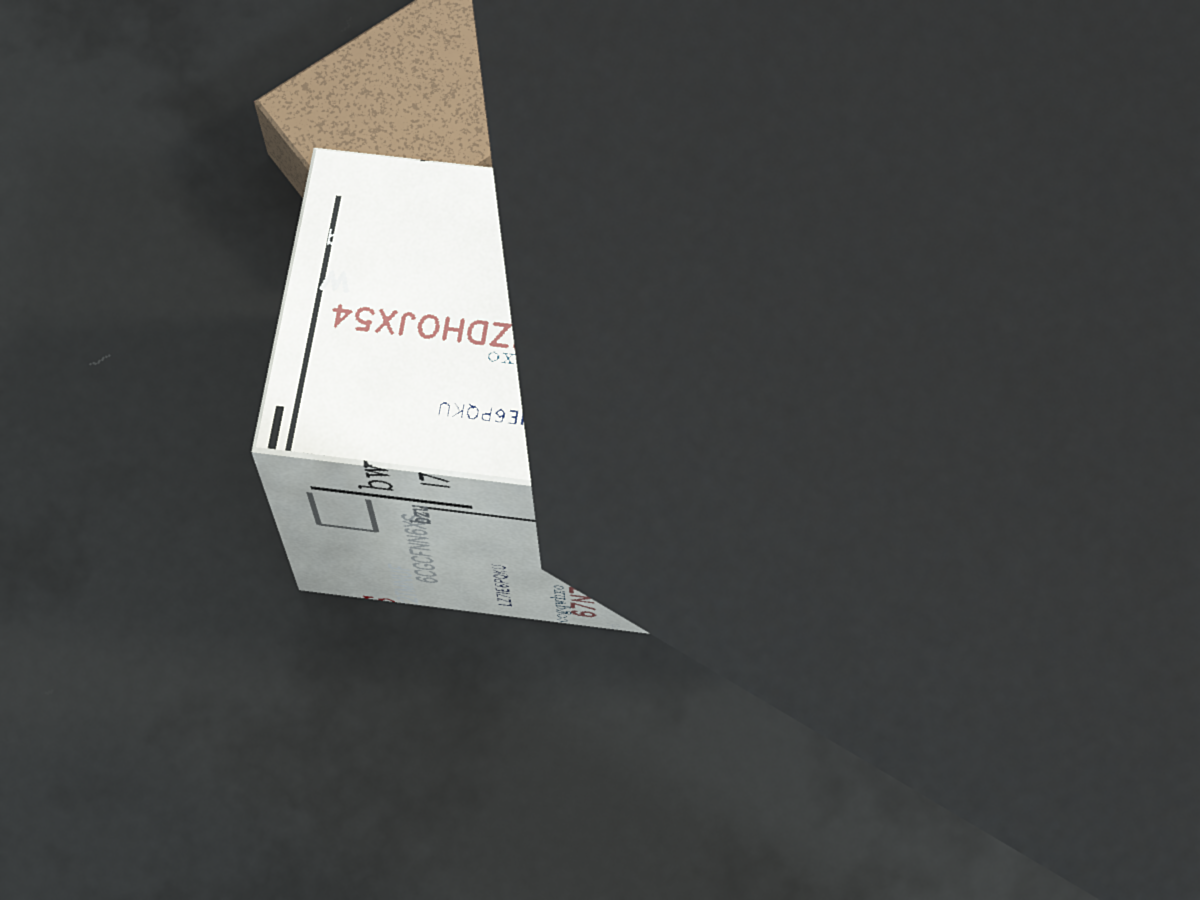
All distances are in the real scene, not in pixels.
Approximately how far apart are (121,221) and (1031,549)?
32.2 cm

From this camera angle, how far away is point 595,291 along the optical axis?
1.296 feet

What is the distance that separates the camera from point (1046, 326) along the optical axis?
327 mm

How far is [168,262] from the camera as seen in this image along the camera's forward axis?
0.646 m

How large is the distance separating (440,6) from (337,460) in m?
0.142

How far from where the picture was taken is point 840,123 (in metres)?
0.315

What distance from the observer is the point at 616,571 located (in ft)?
1.617

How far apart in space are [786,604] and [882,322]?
113 millimetres

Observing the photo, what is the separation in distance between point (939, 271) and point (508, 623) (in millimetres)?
291

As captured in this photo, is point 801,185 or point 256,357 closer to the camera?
point 801,185

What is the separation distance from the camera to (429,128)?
629 millimetres

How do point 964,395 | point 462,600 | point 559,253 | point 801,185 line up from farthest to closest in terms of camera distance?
point 462,600
point 559,253
point 964,395
point 801,185

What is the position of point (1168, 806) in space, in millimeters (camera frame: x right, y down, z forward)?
(86, 54, 434)

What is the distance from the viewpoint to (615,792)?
1.952ft

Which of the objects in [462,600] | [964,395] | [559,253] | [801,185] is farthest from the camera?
[462,600]

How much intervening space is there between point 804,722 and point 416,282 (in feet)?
0.395

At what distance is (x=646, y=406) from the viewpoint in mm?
420

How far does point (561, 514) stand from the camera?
1.589ft

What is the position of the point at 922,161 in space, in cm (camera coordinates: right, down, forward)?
(3.5, -3.1, 31.2)

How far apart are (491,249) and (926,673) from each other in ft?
0.503

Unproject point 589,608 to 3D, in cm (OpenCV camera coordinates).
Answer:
(-0.2, 3.3, 59.9)

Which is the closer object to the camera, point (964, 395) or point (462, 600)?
point (964, 395)
